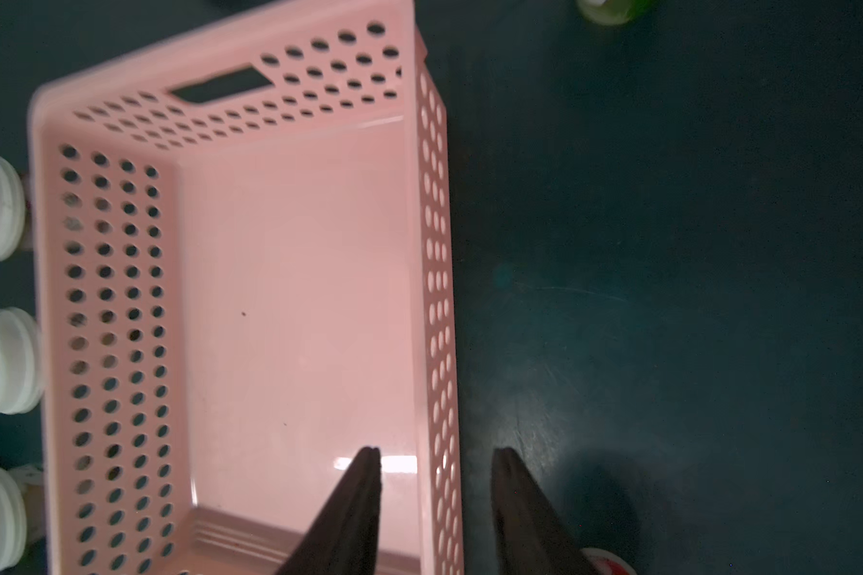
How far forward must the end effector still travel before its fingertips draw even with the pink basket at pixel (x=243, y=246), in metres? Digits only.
0.175
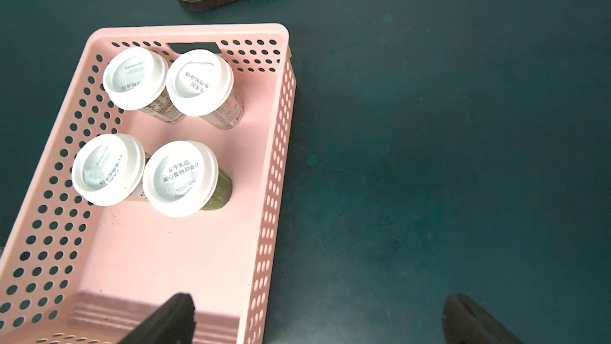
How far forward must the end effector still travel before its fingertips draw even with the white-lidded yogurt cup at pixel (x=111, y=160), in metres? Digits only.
0.186
